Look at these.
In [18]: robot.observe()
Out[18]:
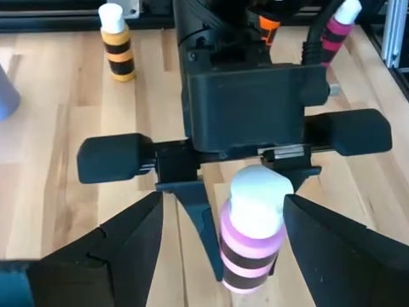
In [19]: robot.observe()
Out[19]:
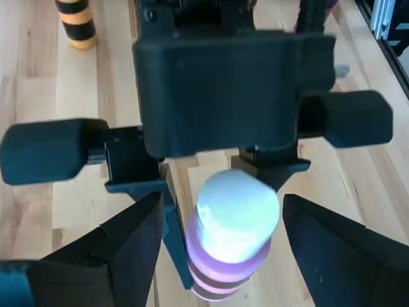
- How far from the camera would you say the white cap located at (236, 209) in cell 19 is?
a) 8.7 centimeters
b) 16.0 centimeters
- a) 8.7 centimeters
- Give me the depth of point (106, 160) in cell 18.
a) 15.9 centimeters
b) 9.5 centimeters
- a) 15.9 centimeters
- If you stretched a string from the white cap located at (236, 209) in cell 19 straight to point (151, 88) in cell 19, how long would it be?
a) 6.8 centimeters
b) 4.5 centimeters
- b) 4.5 centimeters
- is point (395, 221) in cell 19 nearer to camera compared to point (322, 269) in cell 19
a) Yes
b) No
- b) No
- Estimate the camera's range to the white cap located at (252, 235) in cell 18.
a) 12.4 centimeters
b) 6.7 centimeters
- a) 12.4 centimeters
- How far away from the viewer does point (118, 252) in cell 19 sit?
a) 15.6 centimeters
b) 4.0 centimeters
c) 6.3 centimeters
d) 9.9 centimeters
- c) 6.3 centimeters
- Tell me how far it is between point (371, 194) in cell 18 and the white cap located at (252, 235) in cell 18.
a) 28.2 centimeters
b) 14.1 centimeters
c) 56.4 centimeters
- a) 28.2 centimeters
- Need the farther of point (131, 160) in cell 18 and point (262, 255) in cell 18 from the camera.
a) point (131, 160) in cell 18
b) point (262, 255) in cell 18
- a) point (131, 160) in cell 18
